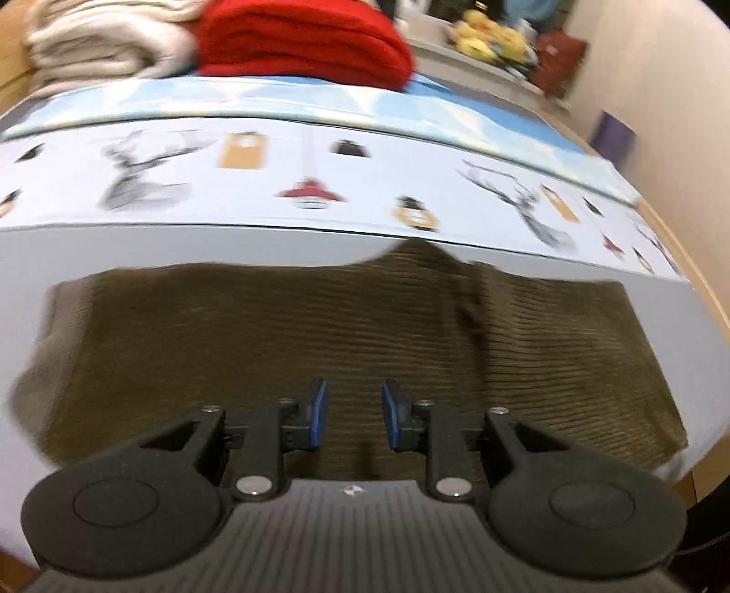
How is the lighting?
The scene is evenly lit with soft, bright light.

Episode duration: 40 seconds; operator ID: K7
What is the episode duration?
40 seconds

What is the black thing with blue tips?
It is the gripper, with two jaws facing each other.

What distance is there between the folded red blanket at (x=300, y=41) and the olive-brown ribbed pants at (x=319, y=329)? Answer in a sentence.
The Euclidean distance from the folded red blanket at (x=300, y=41) to the olive-brown ribbed pants at (x=319, y=329) measures 76.6 cm.

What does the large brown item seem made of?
Soft fabric

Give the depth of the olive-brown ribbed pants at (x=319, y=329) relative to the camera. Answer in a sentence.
The depth of the olive-brown ribbed pants at (x=319, y=329) is 25.1 cm.

